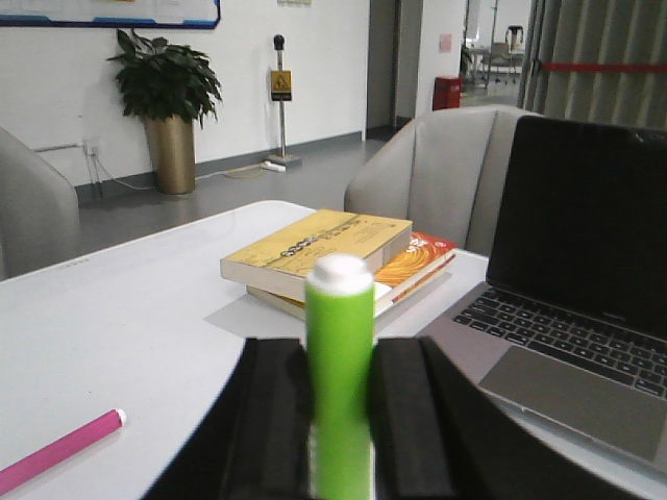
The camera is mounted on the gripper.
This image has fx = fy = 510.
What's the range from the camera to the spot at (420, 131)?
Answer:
The camera sees the spot at (420, 131) at a depth of 1073 mm.
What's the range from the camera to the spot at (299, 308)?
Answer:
The camera sees the spot at (299, 308) at a depth of 567 mm.
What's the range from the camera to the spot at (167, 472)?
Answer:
The camera sees the spot at (167, 472) at a depth of 75 mm.
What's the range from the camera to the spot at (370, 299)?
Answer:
The camera sees the spot at (370, 299) at a depth of 104 mm.
